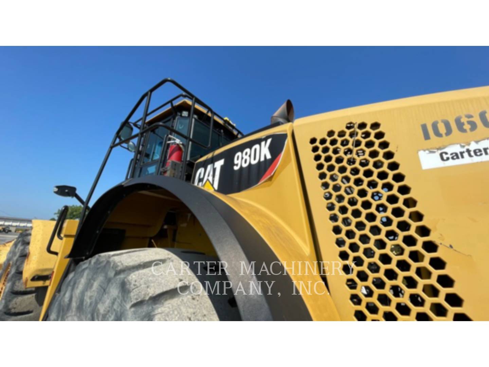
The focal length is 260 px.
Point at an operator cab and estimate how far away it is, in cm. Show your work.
Pixel: (172, 134)
Endpoints: (109, 152), (228, 120)
Apparent size = √((228 − 109)² + (152 − 120)²) = 123 px
Real size ≈ 172.4 cm
Distance = focal length × real size / apparent size = 260 × 172.4 / 123 = 364.4 cm
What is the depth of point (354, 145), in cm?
156.5
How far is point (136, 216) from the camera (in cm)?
248.8
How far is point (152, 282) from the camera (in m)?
1.32
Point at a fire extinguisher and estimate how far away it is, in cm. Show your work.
Pixel: (173, 153)
Endpoints: (167, 175), (177, 139)
Apparent size = √((177 − 167)² + (175 − 139)²) = 37 px
Real size ≈ 46.7 cm
Distance = focal length × real size / apparent size = 260 × 46.7 / 37 = 328.2 cm
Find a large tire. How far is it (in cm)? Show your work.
Pixel: (141, 288)
Endpoints: (60, 290), (229, 290)
Apparent size = 229 − 60 = 169 px
Real size ≈ 90.0 cm
Distance = focal length × real size / apparent size = 260 × 90.0 / 169 = 138.5 cm
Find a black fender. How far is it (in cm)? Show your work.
Pixel: (222, 240)
Endpoints: (105, 193), (310, 316)
Apparent size = √((310 − 105)² + (316 − 193)²) = 239 px
Real size ≈ 115.8 cm
Distance = focal length × real size / apparent size = 260 × 115.8 / 239 = 126.0 cm
